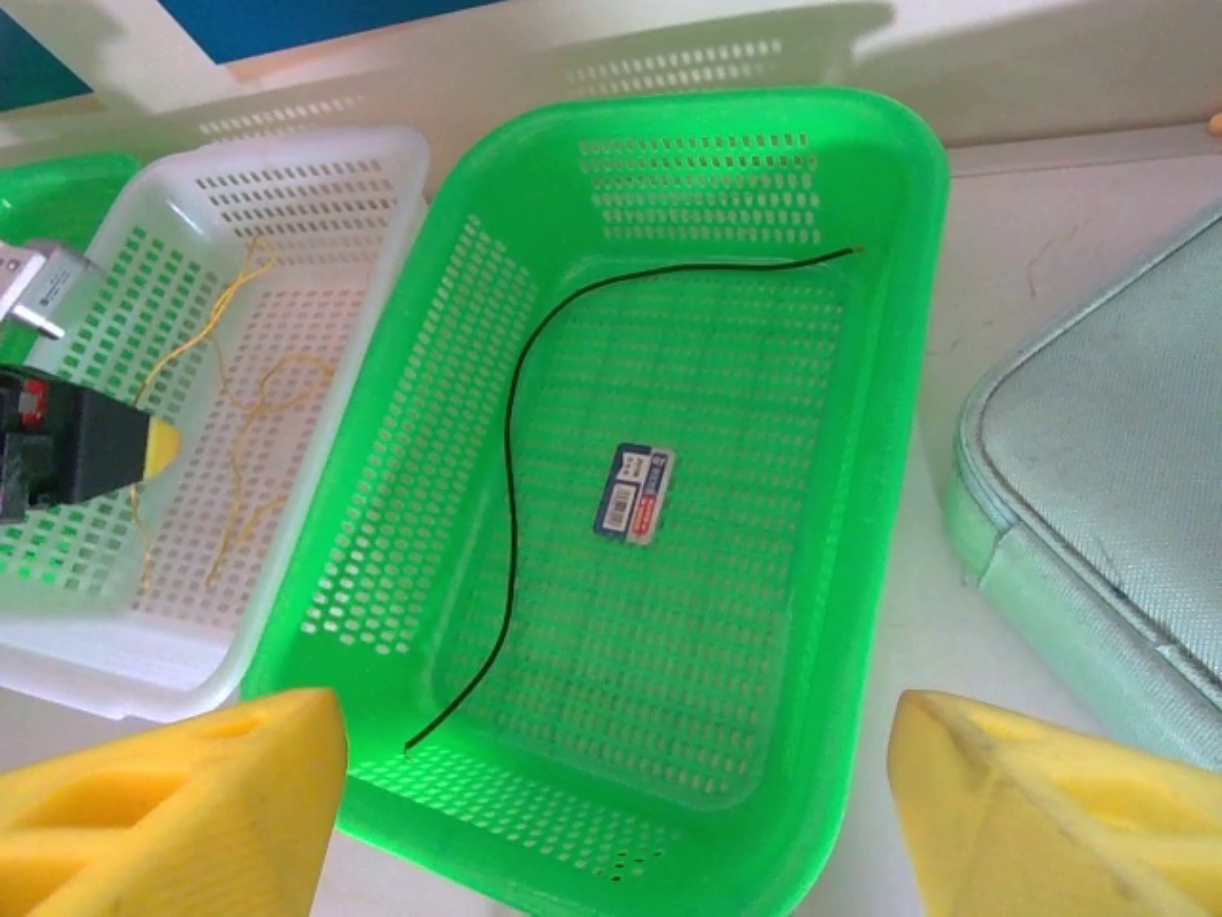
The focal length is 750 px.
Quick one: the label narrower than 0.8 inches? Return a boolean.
False

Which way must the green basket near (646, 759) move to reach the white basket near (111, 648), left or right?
Left.

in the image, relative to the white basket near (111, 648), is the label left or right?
Right.

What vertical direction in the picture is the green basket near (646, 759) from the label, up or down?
Down.

